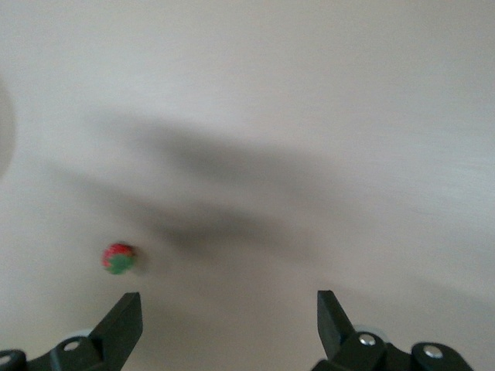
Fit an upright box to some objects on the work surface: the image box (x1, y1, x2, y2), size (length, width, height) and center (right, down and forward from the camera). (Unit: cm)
- red and green strawberry: [102, 243, 135, 274]; [3.0, 2.8, 1.9]; [-14.2, 8.1, 32.9] cm

